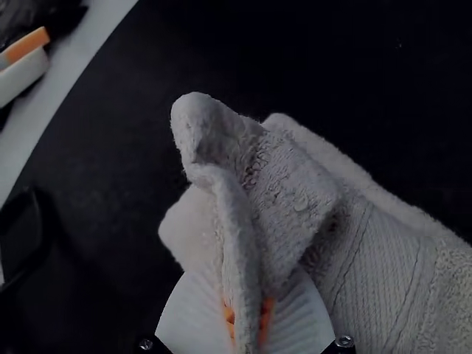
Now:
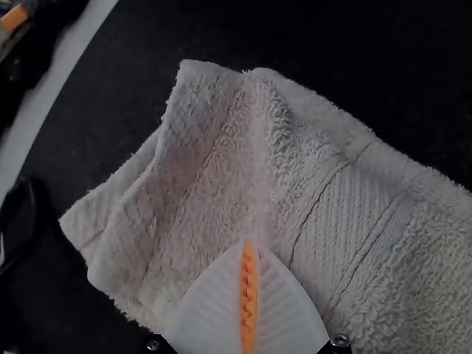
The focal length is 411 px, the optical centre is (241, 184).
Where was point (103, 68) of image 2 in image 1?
[107, 89]
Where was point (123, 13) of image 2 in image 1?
[126, 35]
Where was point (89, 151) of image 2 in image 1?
[97, 169]
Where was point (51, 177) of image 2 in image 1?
[55, 189]
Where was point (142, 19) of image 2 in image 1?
[147, 45]
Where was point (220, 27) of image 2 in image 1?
[227, 67]
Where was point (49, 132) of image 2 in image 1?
[50, 145]
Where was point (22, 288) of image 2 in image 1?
[25, 293]
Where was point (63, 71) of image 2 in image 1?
[60, 84]
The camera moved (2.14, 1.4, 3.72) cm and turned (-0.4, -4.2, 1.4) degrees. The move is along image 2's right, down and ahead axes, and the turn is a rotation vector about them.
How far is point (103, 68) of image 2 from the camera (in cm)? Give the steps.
Same point in image 1: (107, 89)
Lens distortion: too large to triangulate
Estimated depth ≈ 34.5 cm
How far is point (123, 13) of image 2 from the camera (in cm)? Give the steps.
Same point in image 1: (126, 35)
Lens distortion: too large to triangulate
Estimated depth ≈ 36.2 cm
